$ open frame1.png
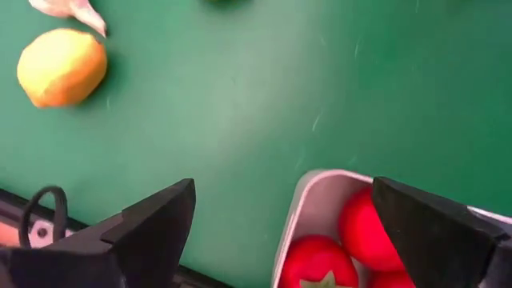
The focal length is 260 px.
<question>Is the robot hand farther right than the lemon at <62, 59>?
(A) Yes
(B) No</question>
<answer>(A)</answer>
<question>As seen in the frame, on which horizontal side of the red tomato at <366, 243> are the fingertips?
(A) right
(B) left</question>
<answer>(B)</answer>
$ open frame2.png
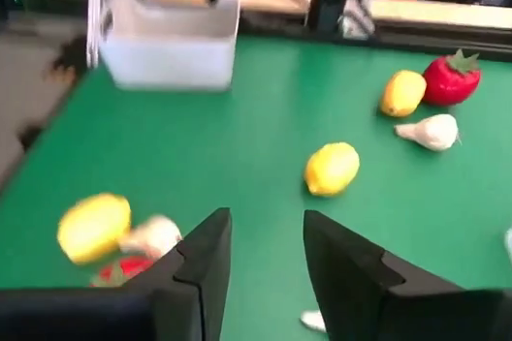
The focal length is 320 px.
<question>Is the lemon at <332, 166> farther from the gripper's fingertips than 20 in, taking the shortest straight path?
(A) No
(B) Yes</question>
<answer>(A)</answer>
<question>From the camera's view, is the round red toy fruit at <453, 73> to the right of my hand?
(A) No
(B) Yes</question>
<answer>(B)</answer>
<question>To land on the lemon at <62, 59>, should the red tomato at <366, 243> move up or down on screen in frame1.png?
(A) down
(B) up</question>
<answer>(B)</answer>
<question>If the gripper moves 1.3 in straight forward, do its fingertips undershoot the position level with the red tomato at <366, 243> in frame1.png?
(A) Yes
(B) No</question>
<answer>(A)</answer>
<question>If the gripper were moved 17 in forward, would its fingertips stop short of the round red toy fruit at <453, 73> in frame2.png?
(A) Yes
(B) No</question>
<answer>(B)</answer>
